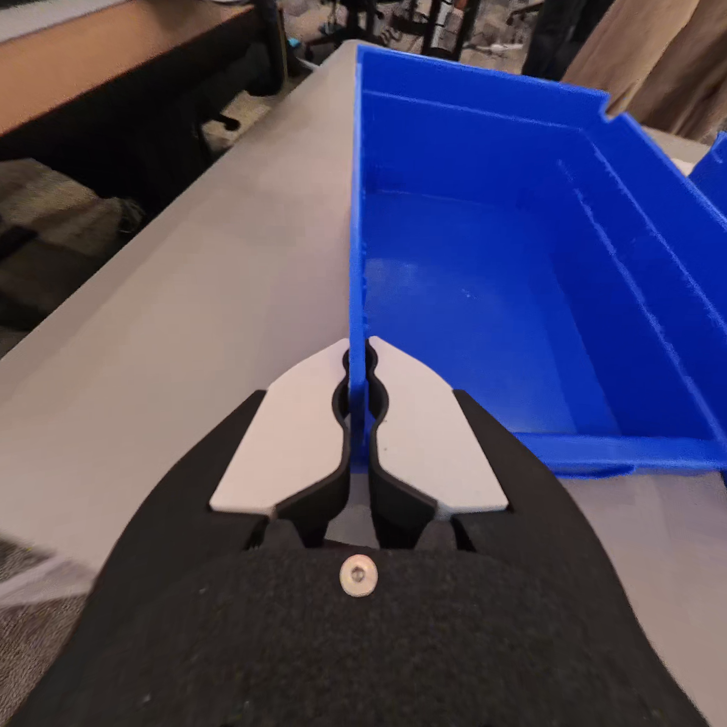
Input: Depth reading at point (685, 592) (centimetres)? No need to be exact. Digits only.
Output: 17
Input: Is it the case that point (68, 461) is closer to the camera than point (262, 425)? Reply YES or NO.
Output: NO
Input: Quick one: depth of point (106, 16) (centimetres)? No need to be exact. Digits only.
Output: 20
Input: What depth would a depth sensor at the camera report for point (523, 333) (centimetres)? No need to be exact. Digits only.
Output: 25
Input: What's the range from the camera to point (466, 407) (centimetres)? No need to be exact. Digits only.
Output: 9
